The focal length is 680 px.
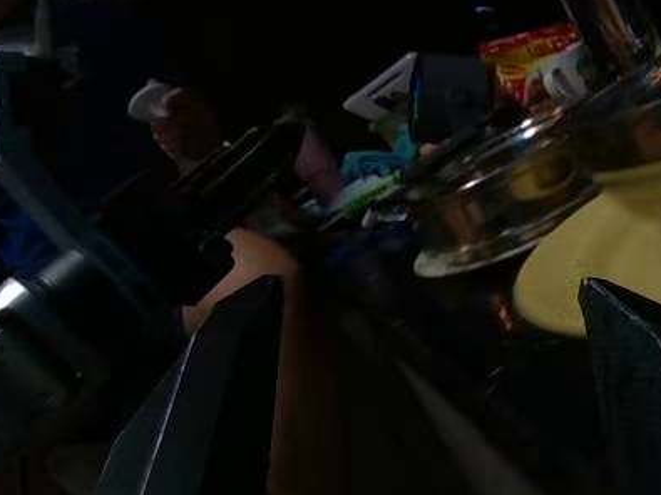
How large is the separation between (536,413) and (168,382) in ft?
0.593

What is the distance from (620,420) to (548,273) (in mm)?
221

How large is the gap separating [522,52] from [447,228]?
57.9cm

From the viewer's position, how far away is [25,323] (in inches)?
10.36

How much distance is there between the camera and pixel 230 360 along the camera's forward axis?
82 mm

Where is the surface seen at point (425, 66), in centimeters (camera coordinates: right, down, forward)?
(13.6, -26.0, 94.8)

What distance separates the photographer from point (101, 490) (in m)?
0.071

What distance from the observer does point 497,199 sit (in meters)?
0.418

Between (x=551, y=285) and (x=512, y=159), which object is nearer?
(x=551, y=285)

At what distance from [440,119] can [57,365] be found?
764mm

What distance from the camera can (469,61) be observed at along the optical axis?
95.6cm

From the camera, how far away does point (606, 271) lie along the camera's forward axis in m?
0.279

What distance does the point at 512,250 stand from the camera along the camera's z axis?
396 millimetres

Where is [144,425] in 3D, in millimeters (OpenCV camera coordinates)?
(-20, 19, 76)

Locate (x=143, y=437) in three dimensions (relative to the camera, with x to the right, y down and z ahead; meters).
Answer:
(-0.019, 0.020, 0.075)

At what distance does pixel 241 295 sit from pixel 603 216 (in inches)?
11.25

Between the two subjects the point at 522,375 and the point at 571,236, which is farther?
the point at 571,236

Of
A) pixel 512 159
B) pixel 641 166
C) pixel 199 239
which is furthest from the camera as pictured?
pixel 512 159

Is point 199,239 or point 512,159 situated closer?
point 199,239

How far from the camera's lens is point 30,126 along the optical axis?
0.285 metres

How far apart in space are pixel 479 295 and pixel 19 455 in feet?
0.768

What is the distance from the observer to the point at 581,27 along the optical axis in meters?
0.618

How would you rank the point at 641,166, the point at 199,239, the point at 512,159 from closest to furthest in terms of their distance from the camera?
the point at 641,166 → the point at 199,239 → the point at 512,159
